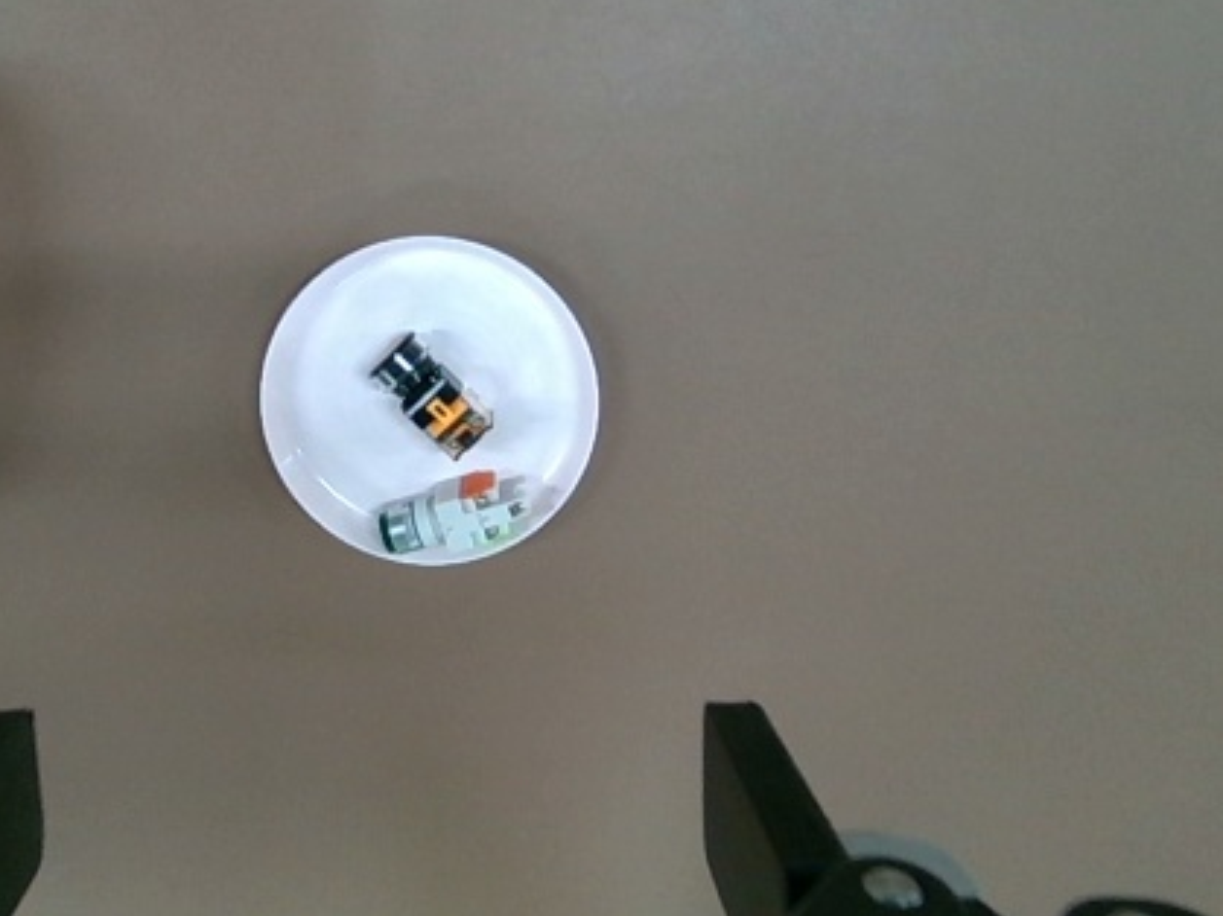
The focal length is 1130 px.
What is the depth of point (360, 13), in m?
0.603
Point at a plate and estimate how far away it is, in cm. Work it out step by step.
Position in the image: (337, 401)
Edges: (261, 402), (599, 402)
Span in pixels = 599 - 261 = 338 px
Actual span ≈ 18.6 cm
Depth = focal length · actual span / span in pixels = 1130 · 18.6 / 338 = 62.2 cm
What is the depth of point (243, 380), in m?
0.642
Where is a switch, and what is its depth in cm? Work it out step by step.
Position in the image: (439, 392)
Edges: (392, 351), (472, 444)
Span in pixels = √((472 - 392)² + (444 - 351)²) = 123 px
Actual span ≈ 6.6 cm
Depth = focal length · actual span / span in pixels = 1130 · 6.6 / 123 = 60.6 cm
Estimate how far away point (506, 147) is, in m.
0.611
